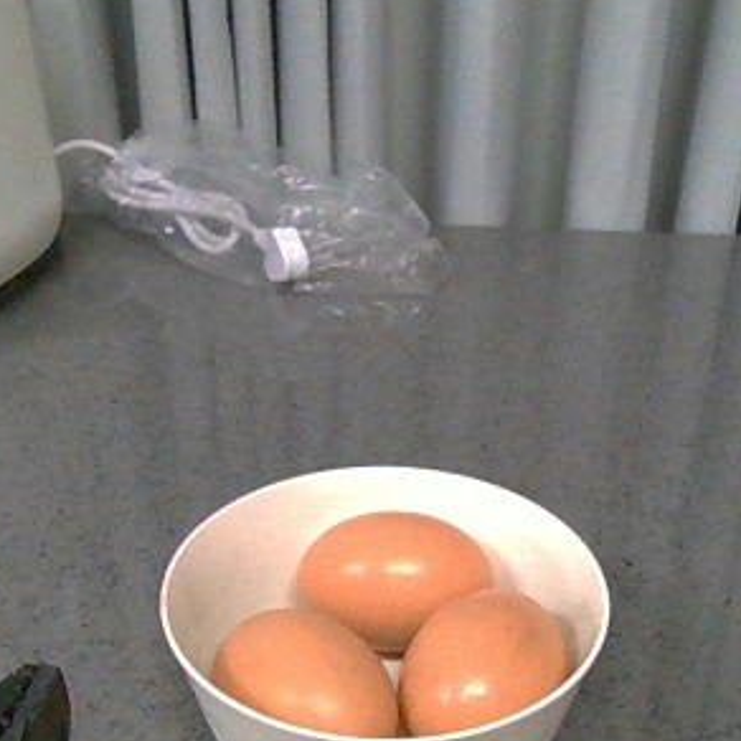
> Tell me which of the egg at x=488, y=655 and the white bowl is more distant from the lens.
the white bowl
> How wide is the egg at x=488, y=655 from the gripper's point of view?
about 4.4 cm
